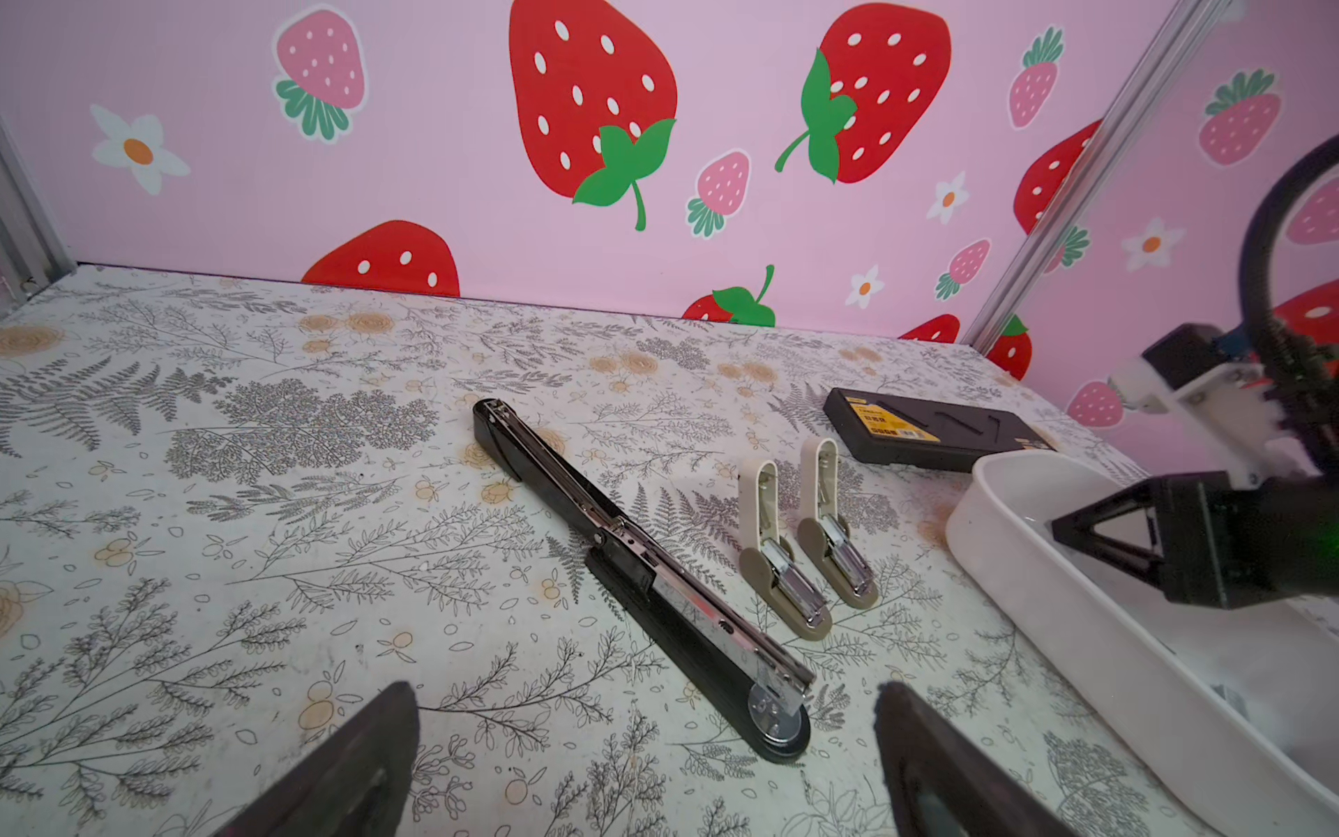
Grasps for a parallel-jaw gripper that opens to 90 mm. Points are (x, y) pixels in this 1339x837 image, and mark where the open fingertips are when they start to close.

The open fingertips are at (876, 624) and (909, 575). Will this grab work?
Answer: No

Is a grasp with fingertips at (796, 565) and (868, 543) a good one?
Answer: Yes

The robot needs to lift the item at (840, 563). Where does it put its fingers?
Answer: [[792, 501], [847, 472]]

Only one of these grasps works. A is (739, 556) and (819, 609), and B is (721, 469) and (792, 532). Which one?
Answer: B

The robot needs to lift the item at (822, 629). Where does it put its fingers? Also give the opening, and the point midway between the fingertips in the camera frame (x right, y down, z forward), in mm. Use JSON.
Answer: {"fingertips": [[746, 599], [805, 566]], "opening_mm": 58, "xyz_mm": [84, 88, 309]}

